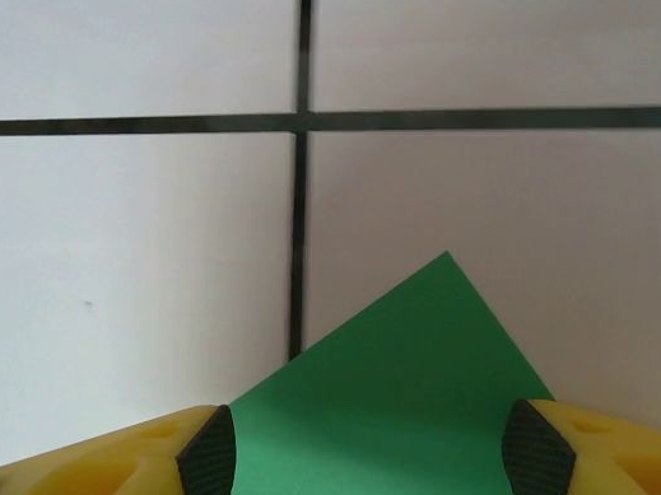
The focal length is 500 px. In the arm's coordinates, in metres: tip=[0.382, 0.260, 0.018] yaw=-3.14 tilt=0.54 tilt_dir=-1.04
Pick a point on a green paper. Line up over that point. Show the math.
Green paper: pixel (369, 442)
Spot straight below the gripper: (384, 414)
Gap right in the picture ≈ -0.004 m
Gap up in the picture ≈ -0.006 m
Picture right, in the arm's axes = (cos(yaw), sin(yaw)) = (cos(-3.14), sin(-3.14)) = (-1.000, -0.002)
Picture up, in the arm's axes = (-sin(yaw), cos(yaw)) = (0.002, -1.000)
Move = gap right × picture right + gap up × picture up = -0.004 × (-1.000, -0.002) + (-0.006) × (0.002, -1.000) = (0.004, 0.006) m
Target = tip + move = (0.382, 0.260) + (0.004, 0.006) = (0.386, 0.266) m
Length of the move = √(0.004² + 0.006²) = 0.007 m
Lined up to begin with (within 0.02 m)? 0.007 < 0.02, so yes
